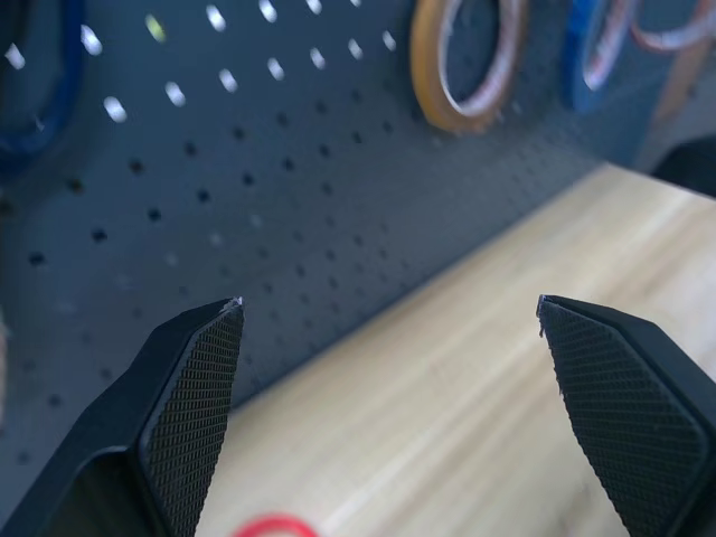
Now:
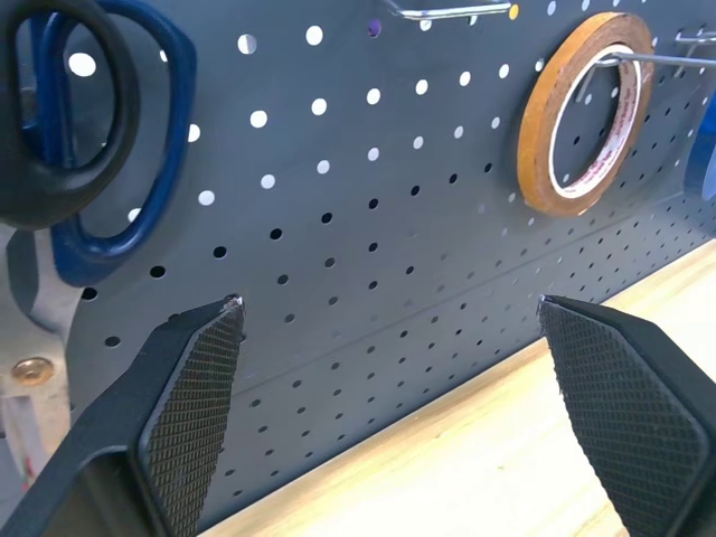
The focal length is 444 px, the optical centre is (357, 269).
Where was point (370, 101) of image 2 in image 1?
[266, 12]
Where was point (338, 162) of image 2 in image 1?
[245, 77]
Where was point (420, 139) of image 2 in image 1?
[318, 53]
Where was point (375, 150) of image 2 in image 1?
[277, 66]
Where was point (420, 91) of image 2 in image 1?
[312, 7]
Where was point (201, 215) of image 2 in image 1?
[113, 125]
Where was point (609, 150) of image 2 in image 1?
[496, 69]
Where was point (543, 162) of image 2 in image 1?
[437, 79]
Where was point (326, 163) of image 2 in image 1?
[231, 75]
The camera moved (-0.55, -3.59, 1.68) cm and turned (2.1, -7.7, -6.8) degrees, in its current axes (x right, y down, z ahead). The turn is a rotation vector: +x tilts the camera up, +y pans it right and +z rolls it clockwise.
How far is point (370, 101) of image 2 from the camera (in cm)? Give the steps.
In image 1: (266, 12)
Lens distortion: small
Without the rotation = (266, 12) rotated by (-2.1, 7.7, 6.8) degrees = (357, 31)
Parallax in y = 31 - 101 = -70 px
Pixels from centre = 31 - 269 = -238 px
Depth = (focal length × move down - pixels from centre × move ahead) / parallax = (444 × (-3.59) - (-238) × 1.68) / (-70) = (-1593.96 - (-399.84)) / (-70) = -1194.12 / (-70) = 17.1 cm
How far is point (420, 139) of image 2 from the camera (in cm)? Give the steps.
In image 1: (318, 53)
Lens distortion: small
Without the rotation = (318, 53) rotated by (-2.1, 7.7, 6.8) degrees = (402, 73)
Parallax in y = 73 - 139 = -66 px
Pixels from centre = 73 - 269 = -196 px
Depth = (focal length × move down - pixels from centre × move ahead) / parallax = (444 × (-3.59) - (-196) × 1.68) / (-66) = (-1593.96 - (-329.28)) / (-66) = -1264.68 / (-66) = 19.2 cm
